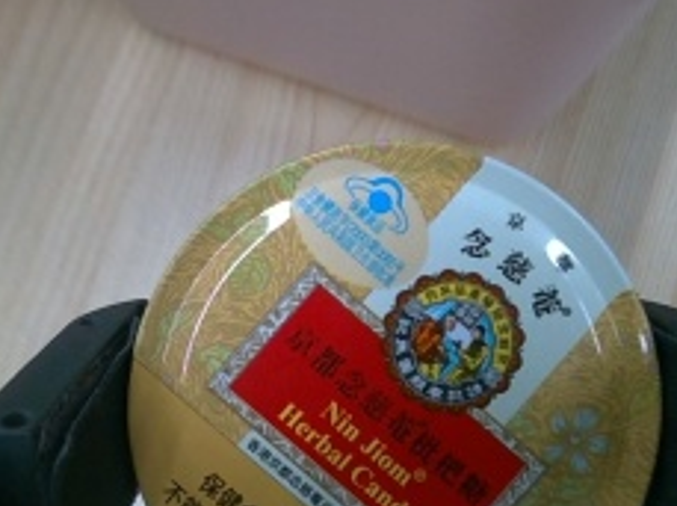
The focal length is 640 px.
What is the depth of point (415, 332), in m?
0.08
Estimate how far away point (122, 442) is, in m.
0.08
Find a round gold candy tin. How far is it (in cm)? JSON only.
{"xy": [397, 383], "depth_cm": 7.7}
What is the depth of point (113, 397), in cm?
7.9
